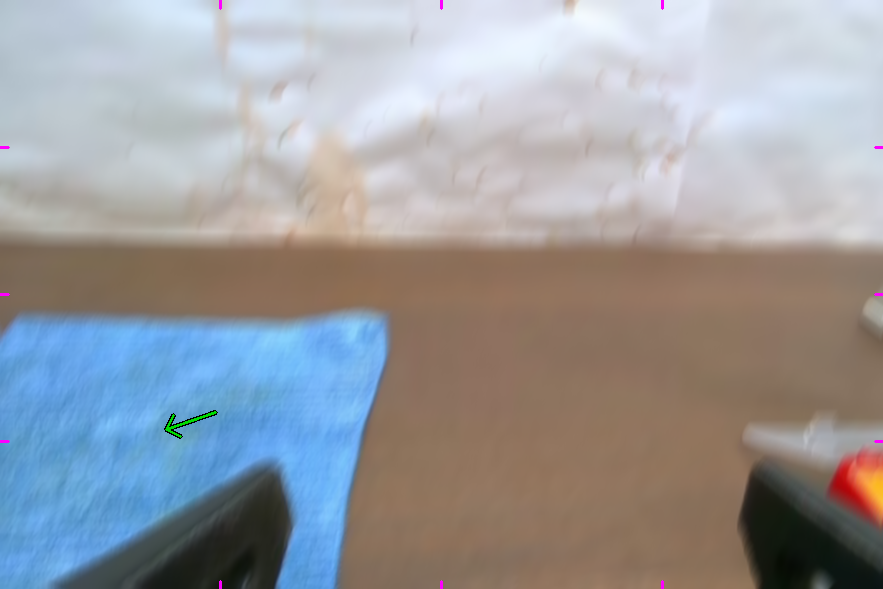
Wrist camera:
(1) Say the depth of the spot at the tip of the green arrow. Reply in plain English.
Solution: Around 0.337 metres.
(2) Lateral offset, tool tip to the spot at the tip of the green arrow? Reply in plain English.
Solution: Looks like 0.226 metres left.
